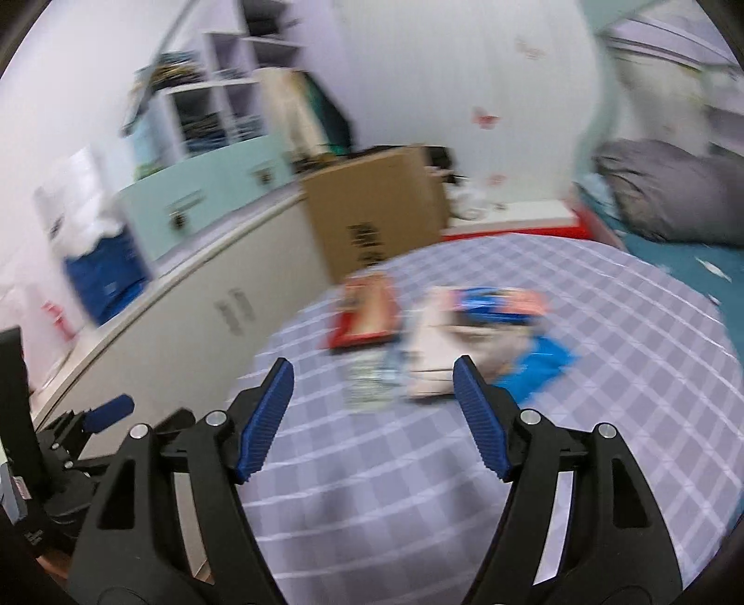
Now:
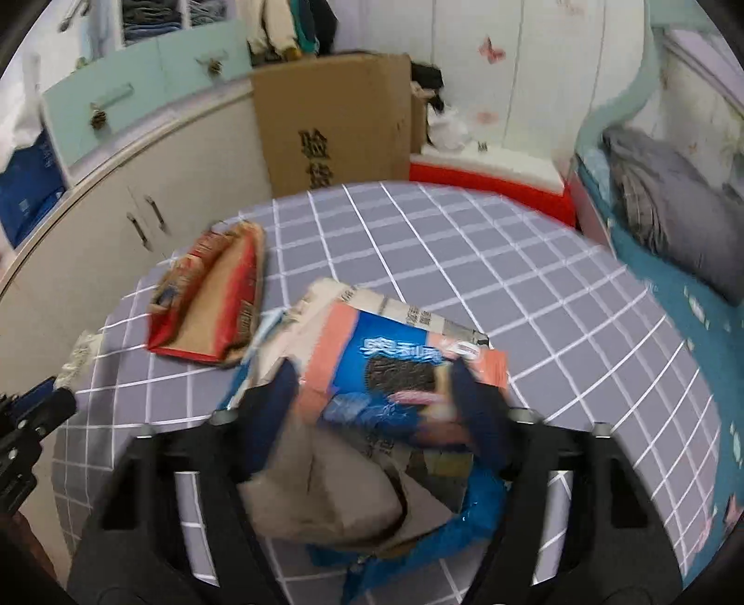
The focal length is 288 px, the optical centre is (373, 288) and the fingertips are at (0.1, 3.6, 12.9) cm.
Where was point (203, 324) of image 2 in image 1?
[375, 317]
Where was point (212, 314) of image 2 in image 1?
[378, 312]
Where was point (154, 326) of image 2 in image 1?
[344, 321]
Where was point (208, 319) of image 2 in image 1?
[376, 315]
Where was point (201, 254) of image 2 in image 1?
[363, 284]
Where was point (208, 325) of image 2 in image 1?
[377, 317]
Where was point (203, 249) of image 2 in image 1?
[360, 285]
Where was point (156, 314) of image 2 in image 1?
[348, 313]
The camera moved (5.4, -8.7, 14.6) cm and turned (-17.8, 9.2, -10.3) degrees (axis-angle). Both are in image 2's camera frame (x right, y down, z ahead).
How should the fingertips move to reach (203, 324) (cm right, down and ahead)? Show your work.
Match in image 1: (375, 317)
Lens distortion: too large to triangulate
Depth ≈ 14.4 cm
Right of the camera ≈ -9.8 cm
Down from the camera ≈ 2.1 cm
From the fingertips = (right, down, depth) - fingertips = (-9.8, 2.1, 14.4) - (0.1, 3.6, 12.9) = (-9.9, -1.5, 1.5) cm
Would the fingertips close on that exact spot? no
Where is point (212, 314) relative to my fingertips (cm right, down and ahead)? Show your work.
Match in image 1: (378, 312)
Lens distortion: too large to triangulate
Depth ≈ 14.7 cm
Right of the camera ≈ -9.3 cm
Down from the camera ≈ 1.5 cm
From the fingertips = (right, down, depth) - fingertips = (-9.3, 1.5, 14.7) - (0.1, 3.6, 12.9) = (-9.4, -2.1, 1.8) cm
Would the fingertips close on that exact spot? no
